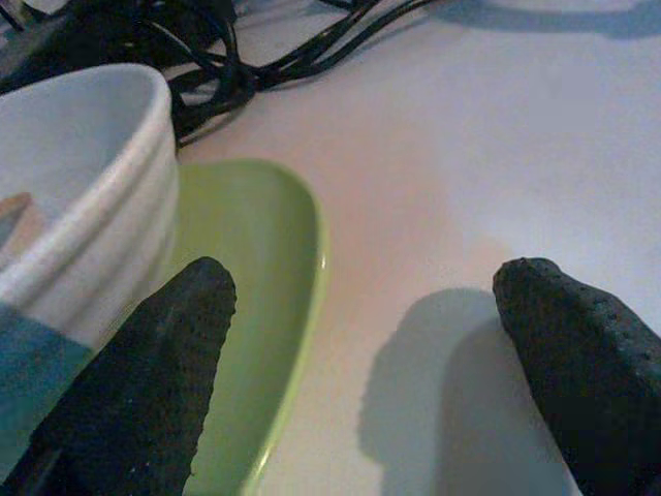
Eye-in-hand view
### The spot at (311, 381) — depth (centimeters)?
10.8cm.

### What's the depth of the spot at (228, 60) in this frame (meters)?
0.244m.

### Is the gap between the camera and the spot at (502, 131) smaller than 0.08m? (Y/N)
N.

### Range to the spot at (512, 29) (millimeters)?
219mm.

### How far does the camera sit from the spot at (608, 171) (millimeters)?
133mm.

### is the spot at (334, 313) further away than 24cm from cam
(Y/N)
N.

